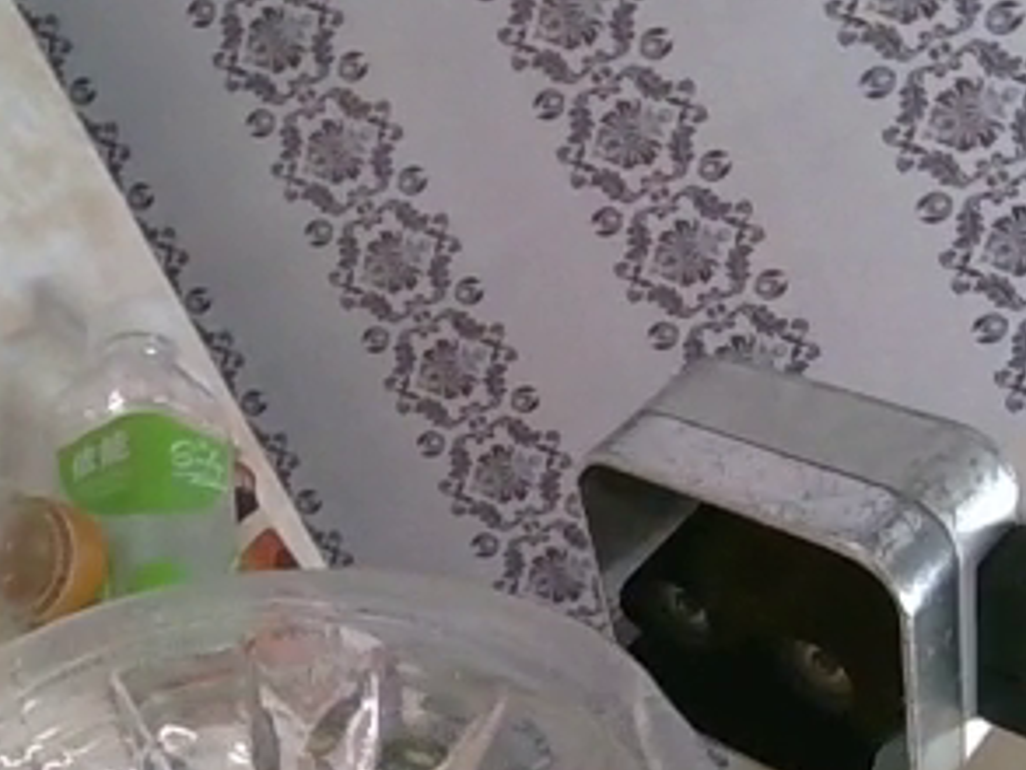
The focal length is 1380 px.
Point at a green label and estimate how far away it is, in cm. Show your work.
Location: (138, 467)
Endpoints: (60, 467), (231, 458)
Size in pixels = √((231 - 60)² + (467 - 458)²) = 171 px
Actual size ≈ 6.0 cm
Depth = focal length · actual size / size in pixels = 1380 · 6.0 / 171 = 48.4 cm
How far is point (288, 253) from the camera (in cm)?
69.3
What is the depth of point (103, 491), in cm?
47.1
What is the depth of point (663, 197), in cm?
63.4
